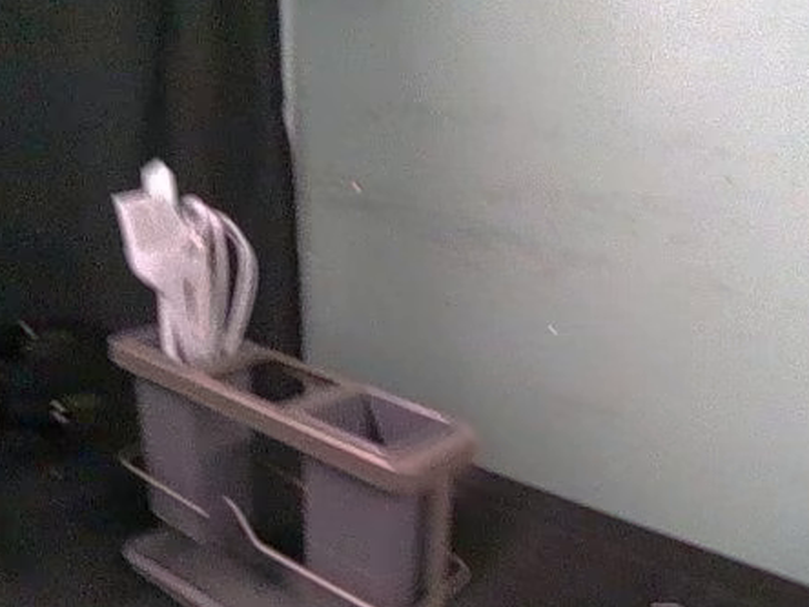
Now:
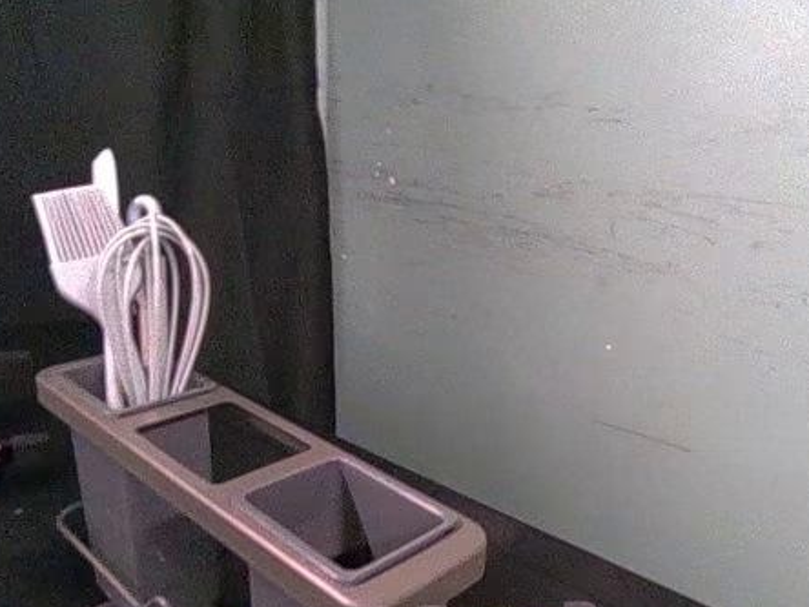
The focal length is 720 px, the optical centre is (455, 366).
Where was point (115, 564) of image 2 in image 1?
[178, 484]
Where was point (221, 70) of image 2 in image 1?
[199, 86]
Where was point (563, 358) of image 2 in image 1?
[514, 341]
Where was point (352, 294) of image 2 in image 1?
[319, 290]
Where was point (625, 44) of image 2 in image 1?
[561, 69]
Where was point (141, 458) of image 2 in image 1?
[216, 393]
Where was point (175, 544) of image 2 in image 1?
[224, 472]
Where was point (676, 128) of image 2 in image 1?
[605, 140]
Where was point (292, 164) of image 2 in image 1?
[263, 172]
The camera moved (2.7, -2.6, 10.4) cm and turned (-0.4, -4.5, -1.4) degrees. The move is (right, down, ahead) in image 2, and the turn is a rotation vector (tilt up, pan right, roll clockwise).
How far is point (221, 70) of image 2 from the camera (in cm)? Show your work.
Match in image 1: (199, 86)
Lens distortion: small
Without the rotation = (199, 86) rotated by (0.4, 4.5, 1.4) degrees = (267, 82)
Parallax in x = 267 − 221 = 46 px
Pixels from centre = 267 − 455 = -188 px
Depth = (focal length × move right − pixels from centre × move ahead) ÷ parallax = (720 × 2.7 − (-188) × 10.4) ÷ 46 = (1944 − (-1955.2)) ÷ 46 = 3899.2 ÷ 46 = 84.8 cm
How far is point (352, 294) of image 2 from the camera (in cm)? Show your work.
Match in image 1: (319, 290)
Lens distortion: small
Without the rotation = (319, 290) rotated by (0.4, 4.5, 1.4) degrees = (379, 283)
Parallax in x = 379 − 352 = 27 px
Pixels from centre = 379 − 455 = -76 px
Depth = (focal length × move right − pixels from centre × move ahead) ÷ parallax = (720 × 2.7 − (-76) × 10.4) ÷ 27 = (1944 − (-790.4)) ÷ 27 = 2734.4 ÷ 27 = 101.3 cm
